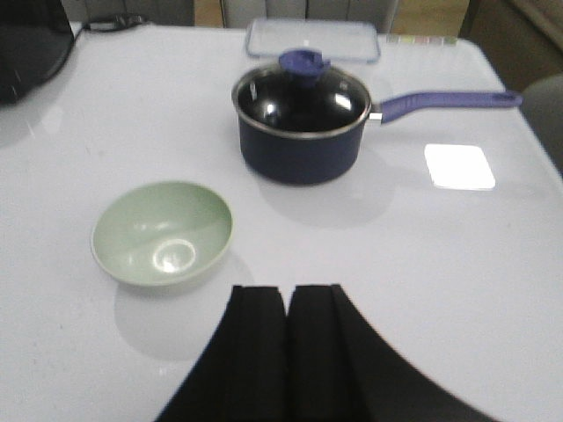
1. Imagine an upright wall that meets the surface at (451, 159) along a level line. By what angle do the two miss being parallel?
~90°
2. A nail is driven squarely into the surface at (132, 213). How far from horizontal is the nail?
~7°
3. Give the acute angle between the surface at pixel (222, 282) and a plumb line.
~90°
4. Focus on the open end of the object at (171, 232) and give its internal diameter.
~12.7 cm
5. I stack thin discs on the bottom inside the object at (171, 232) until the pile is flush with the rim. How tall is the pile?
~5.3 cm
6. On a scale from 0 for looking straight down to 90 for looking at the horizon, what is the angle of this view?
~43°
